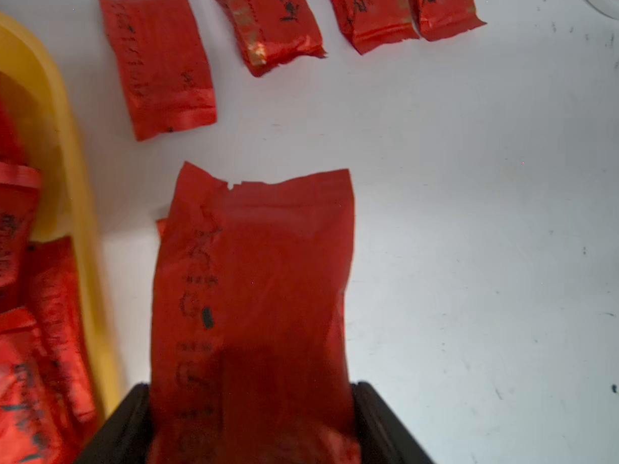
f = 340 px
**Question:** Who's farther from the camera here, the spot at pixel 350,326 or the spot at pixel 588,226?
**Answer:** The spot at pixel 588,226.

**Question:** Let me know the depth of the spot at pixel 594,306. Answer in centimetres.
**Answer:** 30.9 centimeters.

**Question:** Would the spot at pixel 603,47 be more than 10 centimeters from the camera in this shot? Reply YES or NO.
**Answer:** YES.

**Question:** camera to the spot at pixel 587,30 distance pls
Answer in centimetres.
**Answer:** 32.5 centimeters.

